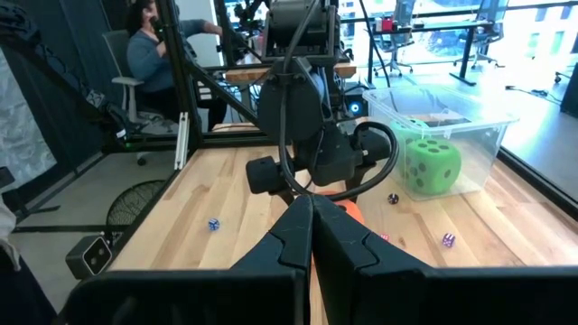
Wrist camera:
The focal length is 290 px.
### Need to know how much deeper the surface at (515, 32) is than the surface at (243, 61). Round it.
about 1.7 m

### For the surface at (103, 126) and the surface at (60, 146), which is farther from the camera?
the surface at (60, 146)

### depth from camera for the surface at (483, 69)
Round it.
about 4.0 m

### Between the surface at (261, 233) and the surface at (160, 206), which is at greater depth?
the surface at (160, 206)

### Measure the straight-line distance from the surface at (160, 206) to the surface at (60, 146). Round it.
about 2.4 m

